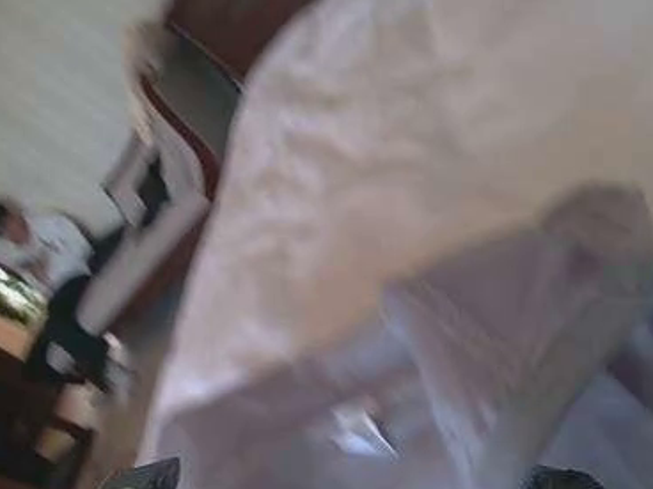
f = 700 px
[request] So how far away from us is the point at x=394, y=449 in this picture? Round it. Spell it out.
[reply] Thirty-six centimetres
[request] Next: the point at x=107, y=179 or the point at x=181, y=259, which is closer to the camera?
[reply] The point at x=181, y=259
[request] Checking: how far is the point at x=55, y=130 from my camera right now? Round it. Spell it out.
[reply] Three hundred ninety centimetres
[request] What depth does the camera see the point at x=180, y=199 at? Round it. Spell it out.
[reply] Three hundred twenty-four centimetres
